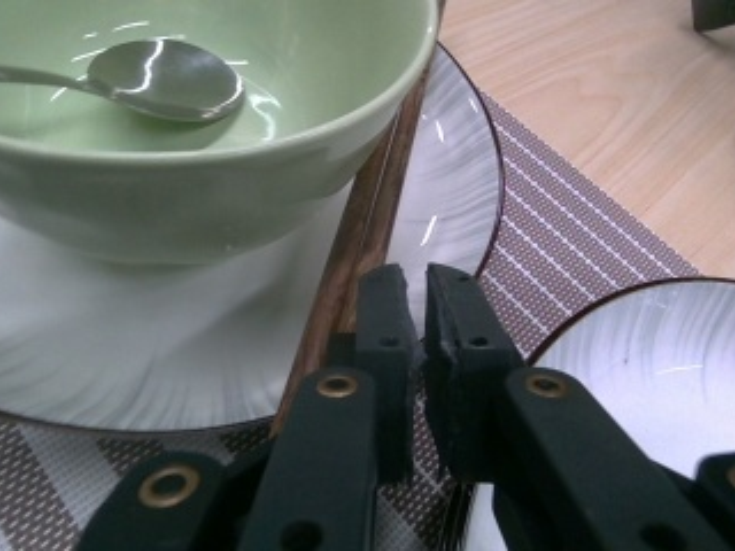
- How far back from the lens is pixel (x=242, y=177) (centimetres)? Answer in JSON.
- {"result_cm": 8.4}
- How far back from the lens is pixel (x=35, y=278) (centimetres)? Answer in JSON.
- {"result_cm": 13.4}
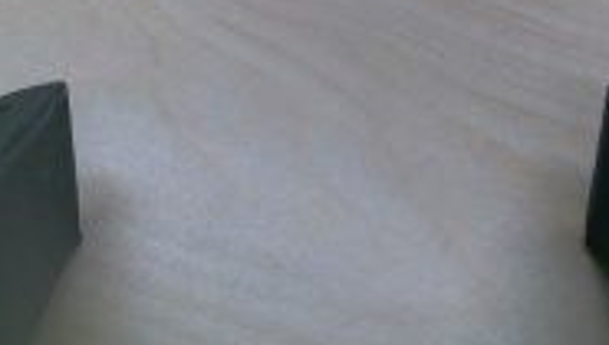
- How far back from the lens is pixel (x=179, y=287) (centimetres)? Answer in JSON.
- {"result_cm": 10.2}
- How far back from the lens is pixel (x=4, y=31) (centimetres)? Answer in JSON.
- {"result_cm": 11.6}
